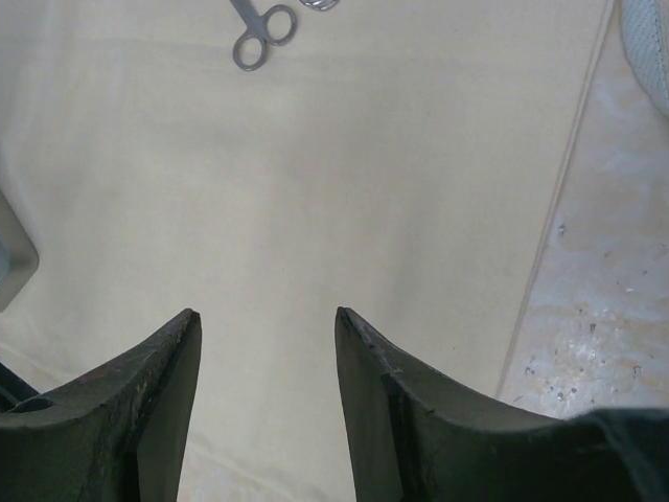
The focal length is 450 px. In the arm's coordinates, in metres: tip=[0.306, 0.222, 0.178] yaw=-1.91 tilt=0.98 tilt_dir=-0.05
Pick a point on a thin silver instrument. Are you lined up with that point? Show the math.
Thin silver instrument: at (255, 21)
Spot straight below the gripper: (369, 297)
Gap right in the picture ≈ -0.077 m
Gap up in the picture ≈ 0.199 m
Picture right, in the arm's axes = (cos(yaw), sin(yaw)) = (cos(-1.91), sin(-1.91)) = (-0.333, -0.943)
Picture up, in the arm's axes = (-sin(yaw), cos(yaw)) = (0.943, -0.333)
Move = gap right × picture right + gap up × picture up = -0.077 × (-0.333, -0.943) + 0.199 × (0.943, -0.333) = (0.213, 0.006) m
Goal = tip + move = (0.306, 0.222) + (0.213, 0.006) = (0.519, 0.228) m
Length of the move = √(0.213² + 0.006²) = 0.213 m
Lined up (within 0.02 m)? 0.213 ≥ 0.02, so no
